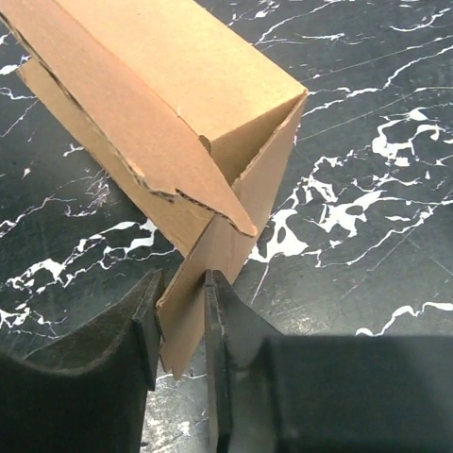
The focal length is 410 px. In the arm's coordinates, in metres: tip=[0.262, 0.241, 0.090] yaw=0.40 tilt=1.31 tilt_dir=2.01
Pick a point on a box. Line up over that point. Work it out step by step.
Box: pixel (174, 101)
Going straight down, the gripper lands at: (182, 279)
Gap right in the image ~ 0.001 m
Gap up in the image ~ 0.059 m
Image right, in the arm's axes = (cos(yaw), sin(yaw)) = (cos(0.40), sin(0.40)) = (0.921, 0.389)
Image up, in the arm's axes = (-sin(yaw), cos(yaw)) = (-0.389, 0.921)
Move = gap right * image right + gap up * image up = 0.001 * (0.921, 0.389) + 0.059 * (-0.389, 0.921) = (-0.022, 0.055) m
New position = tip + move = (0.262, 0.241) + (-0.022, 0.055) = (0.240, 0.296) m
Distance to move = sqrt((-0.022)**2 + 0.055**2) = 0.059 m
Lined up to begin with (within 0.02 m)? 0.059 >= 0.02, so no
